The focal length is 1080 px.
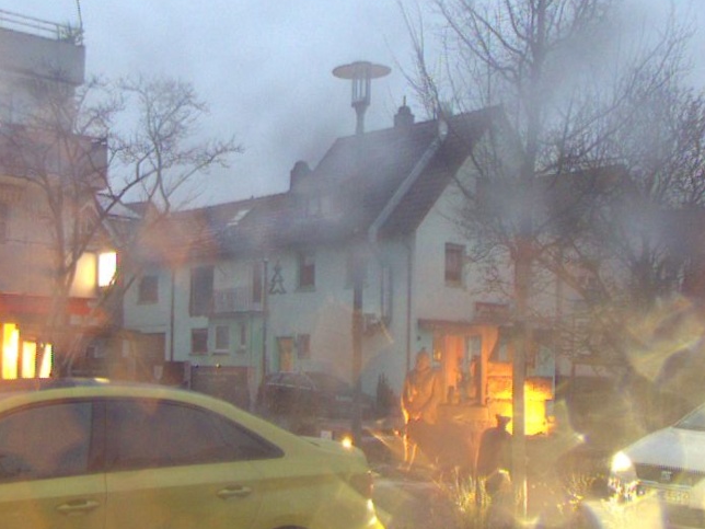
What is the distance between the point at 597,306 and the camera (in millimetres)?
19459

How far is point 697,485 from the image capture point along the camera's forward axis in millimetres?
9621

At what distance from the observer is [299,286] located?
41095 millimetres

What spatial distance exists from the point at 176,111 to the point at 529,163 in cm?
347

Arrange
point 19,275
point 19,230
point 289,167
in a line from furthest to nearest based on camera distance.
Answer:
point 289,167 > point 19,230 > point 19,275

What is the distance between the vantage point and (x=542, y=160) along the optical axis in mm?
8743

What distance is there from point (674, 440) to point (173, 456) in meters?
5.88

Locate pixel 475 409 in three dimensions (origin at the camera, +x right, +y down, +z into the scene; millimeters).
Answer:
(1757, 2043, 16057)

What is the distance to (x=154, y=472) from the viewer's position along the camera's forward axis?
5.42 meters

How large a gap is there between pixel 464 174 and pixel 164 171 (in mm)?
3794

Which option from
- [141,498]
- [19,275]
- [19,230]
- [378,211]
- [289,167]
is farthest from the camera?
[289,167]

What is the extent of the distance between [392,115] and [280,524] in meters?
4.69

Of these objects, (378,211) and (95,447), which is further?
(378,211)

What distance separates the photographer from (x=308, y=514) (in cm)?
592

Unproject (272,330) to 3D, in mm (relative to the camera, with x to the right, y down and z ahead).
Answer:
(-3192, 2450, 42136)

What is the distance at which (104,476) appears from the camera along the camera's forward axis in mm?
5218

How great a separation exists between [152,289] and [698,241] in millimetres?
33385

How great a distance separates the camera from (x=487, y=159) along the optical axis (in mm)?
8512

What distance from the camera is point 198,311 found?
152 feet

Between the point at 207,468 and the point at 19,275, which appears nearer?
the point at 207,468

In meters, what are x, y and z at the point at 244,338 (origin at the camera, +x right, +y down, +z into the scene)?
(-4.26, 2.80, 41.99)

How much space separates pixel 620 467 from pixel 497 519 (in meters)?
1.43

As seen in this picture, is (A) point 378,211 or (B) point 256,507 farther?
(A) point 378,211
